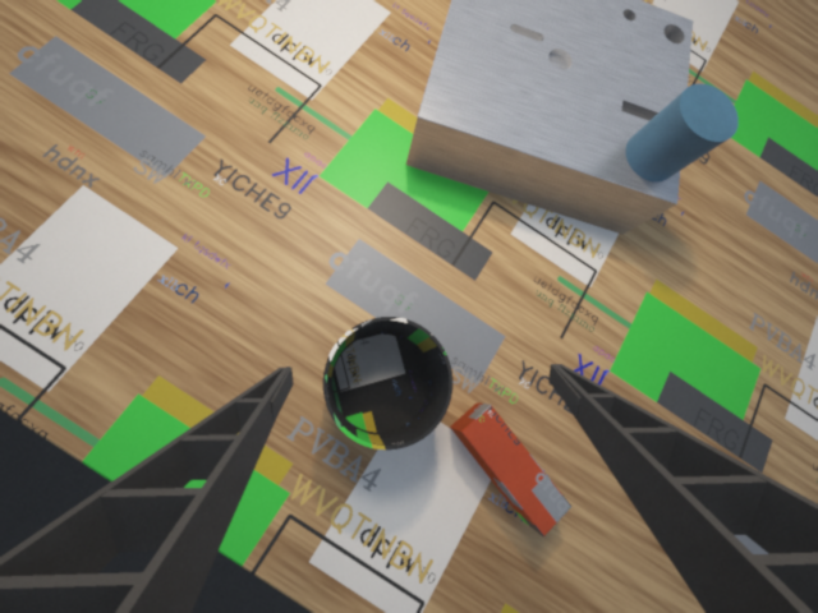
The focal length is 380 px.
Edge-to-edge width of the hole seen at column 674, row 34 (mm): 21
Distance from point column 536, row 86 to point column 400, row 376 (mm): 258
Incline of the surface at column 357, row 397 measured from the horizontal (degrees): 0
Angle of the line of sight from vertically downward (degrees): 15
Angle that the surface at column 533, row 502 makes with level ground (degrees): 0
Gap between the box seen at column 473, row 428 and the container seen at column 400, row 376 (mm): 25
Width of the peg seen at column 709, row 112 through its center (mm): 45
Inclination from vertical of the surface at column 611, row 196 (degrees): 0
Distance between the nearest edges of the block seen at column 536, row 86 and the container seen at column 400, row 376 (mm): 152
